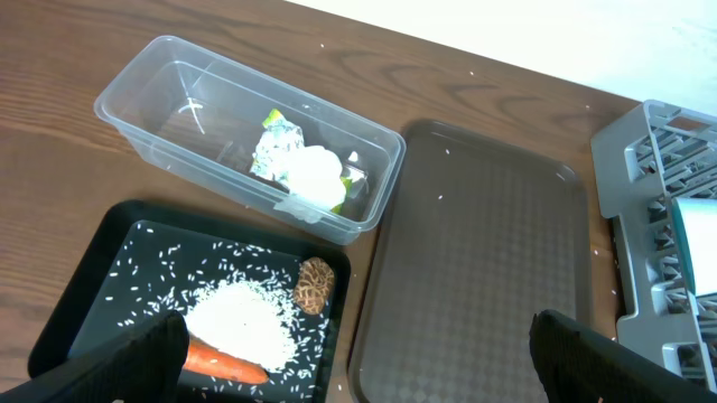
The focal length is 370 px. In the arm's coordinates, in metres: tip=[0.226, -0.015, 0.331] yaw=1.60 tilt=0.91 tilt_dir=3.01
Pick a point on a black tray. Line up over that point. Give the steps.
Black tray: at (83, 325)
Going straight down, the gripper lands at: (294, 361)
Gap right in the picture ≈ -0.218 m
Gap up in the picture ≈ 0.030 m
Picture right, in the arm's axes = (cos(yaw), sin(yaw)) = (cos(1.60), sin(1.60)) = (-0.029, 1.000)
Picture up, in the arm's axes = (-sin(yaw), cos(yaw)) = (-1.000, -0.029)
Move = gap right × picture right + gap up × picture up = -0.218 × (-0.029, 1.000) + 0.030 × (-1.000, -0.029) = (-0.024, -0.219) m
New position = tip + move = (0.226, -0.015) + (-0.024, -0.219) = (0.202, -0.234) m
Distance to move = √((-0.024)² + (-0.219)²) = 0.220 m
Lined up before moving (within 0.02 m)? 0.220 ≥ 0.02, so no
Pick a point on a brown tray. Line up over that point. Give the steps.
Brown tray: at (482, 262)
Going straight down, the gripper lands at: (294, 361)
Gap right in the picture ≈ 0.239 m
Gap up in the picture ≈ 0.126 m
Picture right, in the arm's axes = (cos(yaw), sin(yaw)) = (cos(1.60), sin(1.60)) = (-0.029, 1.000)
Picture up, in the arm's axes = (-sin(yaw), cos(yaw)) = (-1.000, -0.029)
Move = gap right × picture right + gap up × picture up = 0.239 × (-0.029, 1.000) + 0.126 × (-1.000, -0.029) = (-0.133, 0.235) m
New position = tip + move = (0.226, -0.015) + (-0.133, 0.235) = (0.093, 0.220) m
Distance to move = √((-0.133)² + 0.235²) = 0.270 m
Lined up before moving (within 0.02 m)? 0.270 ≥ 0.02, so no
